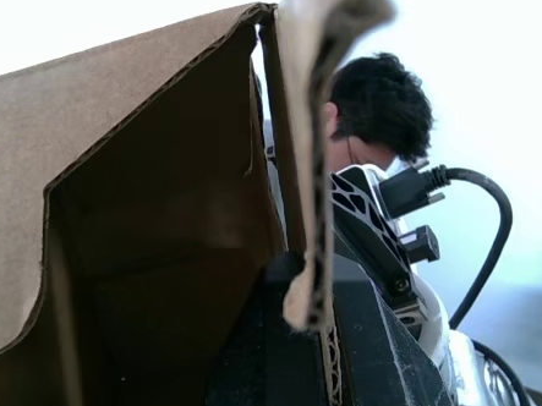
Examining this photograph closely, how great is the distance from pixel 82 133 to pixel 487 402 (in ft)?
0.860

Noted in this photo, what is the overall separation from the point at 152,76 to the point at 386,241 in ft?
0.439

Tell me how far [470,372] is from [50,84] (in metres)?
0.253

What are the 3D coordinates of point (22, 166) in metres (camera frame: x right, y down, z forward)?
(-0.032, -0.005, 0.062)

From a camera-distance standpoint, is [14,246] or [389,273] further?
[389,273]

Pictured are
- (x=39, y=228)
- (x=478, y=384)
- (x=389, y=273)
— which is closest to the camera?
(x=39, y=228)

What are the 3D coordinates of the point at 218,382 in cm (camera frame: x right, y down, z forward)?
(-0.7, 2.4, 6.4)

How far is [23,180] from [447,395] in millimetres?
62

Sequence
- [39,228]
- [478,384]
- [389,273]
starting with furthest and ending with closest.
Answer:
[478,384]
[389,273]
[39,228]

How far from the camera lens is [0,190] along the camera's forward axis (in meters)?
0.061

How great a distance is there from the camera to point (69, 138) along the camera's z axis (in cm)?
6.1

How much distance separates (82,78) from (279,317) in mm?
44

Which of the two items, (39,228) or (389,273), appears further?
(389,273)

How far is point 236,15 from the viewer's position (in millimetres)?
68

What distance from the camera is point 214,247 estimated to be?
147 millimetres

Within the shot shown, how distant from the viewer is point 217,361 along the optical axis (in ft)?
0.220

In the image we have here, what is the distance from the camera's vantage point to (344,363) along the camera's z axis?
0.208 ft

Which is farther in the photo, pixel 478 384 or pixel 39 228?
pixel 478 384

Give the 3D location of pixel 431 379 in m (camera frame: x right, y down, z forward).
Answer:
(0.022, 0.024, 0.066)

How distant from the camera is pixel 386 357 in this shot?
0.210ft

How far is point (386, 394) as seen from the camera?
6.0 centimetres

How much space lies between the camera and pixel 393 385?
60mm

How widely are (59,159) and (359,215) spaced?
0.129 metres
